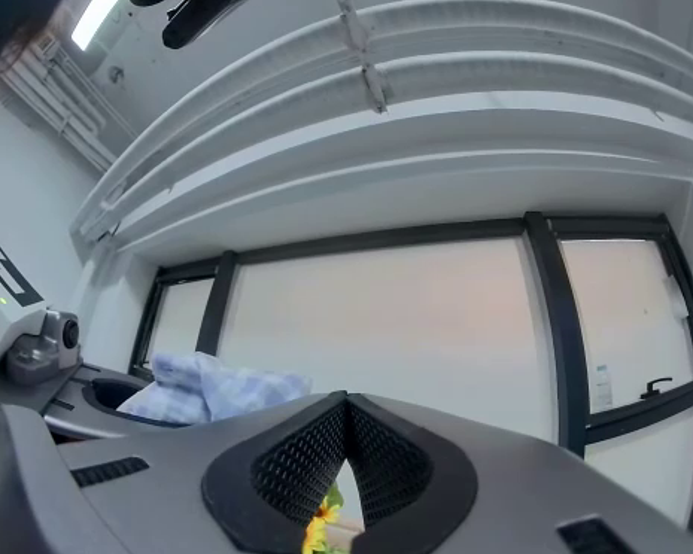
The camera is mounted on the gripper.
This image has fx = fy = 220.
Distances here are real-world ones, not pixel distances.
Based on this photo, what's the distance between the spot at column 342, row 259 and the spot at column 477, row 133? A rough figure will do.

825 mm

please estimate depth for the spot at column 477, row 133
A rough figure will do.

749 mm

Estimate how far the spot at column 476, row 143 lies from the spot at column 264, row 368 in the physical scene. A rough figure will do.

1382 mm

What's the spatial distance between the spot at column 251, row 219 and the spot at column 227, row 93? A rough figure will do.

561 mm

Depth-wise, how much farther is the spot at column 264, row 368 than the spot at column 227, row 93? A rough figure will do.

374 mm

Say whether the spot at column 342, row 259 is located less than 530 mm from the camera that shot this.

no

